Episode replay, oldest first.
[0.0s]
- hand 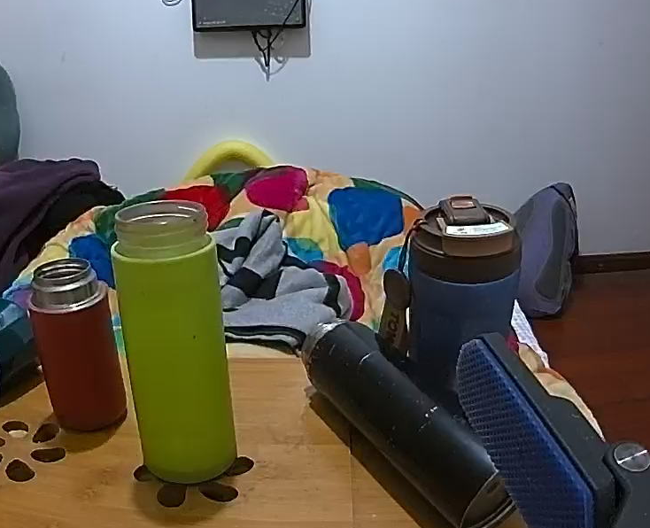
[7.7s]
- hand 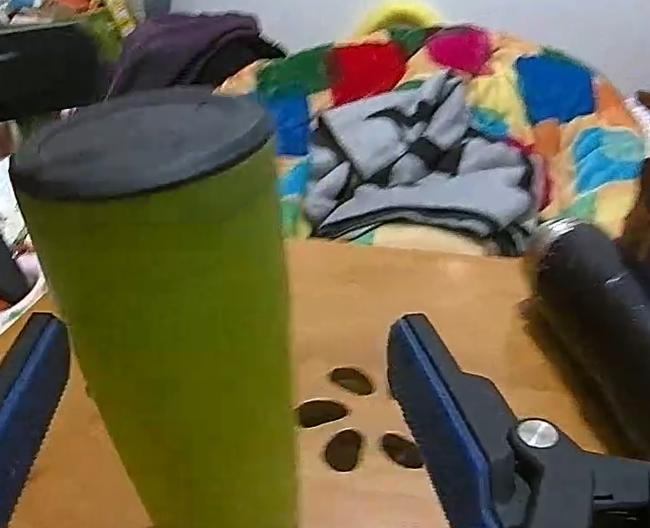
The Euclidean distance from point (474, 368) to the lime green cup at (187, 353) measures 215 mm.
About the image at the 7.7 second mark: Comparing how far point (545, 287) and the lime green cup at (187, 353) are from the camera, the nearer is the lime green cup at (187, 353).
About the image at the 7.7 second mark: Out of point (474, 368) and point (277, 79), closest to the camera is point (474, 368).
